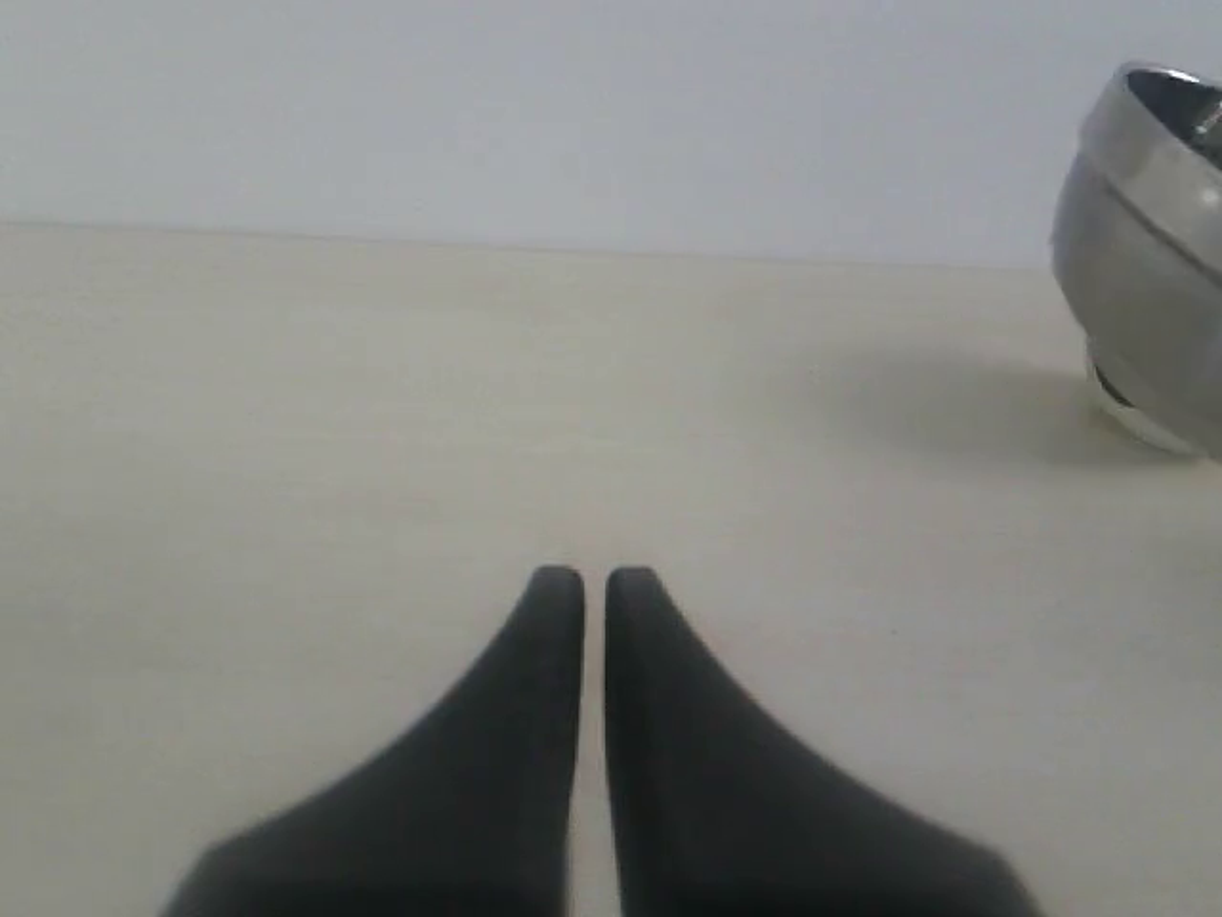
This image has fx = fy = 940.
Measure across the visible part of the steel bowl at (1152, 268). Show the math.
Physical size ≈ 18.4 cm
Opposite edges: (1137, 63), (1137, 434)
Size in the image = 434 - 63 = 371 px
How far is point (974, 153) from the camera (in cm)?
64.0
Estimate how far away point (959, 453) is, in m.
0.48
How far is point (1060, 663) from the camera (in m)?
0.36
